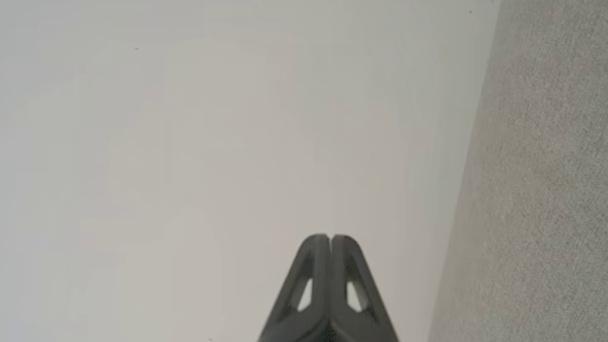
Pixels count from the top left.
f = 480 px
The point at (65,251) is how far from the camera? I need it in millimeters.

555 millimeters

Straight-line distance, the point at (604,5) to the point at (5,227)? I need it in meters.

0.597 meters

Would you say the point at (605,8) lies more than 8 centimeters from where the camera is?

Yep

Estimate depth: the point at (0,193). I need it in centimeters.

52.8 centimeters

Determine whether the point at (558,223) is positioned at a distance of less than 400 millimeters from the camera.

Yep

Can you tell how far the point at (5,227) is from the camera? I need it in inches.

21.4 inches

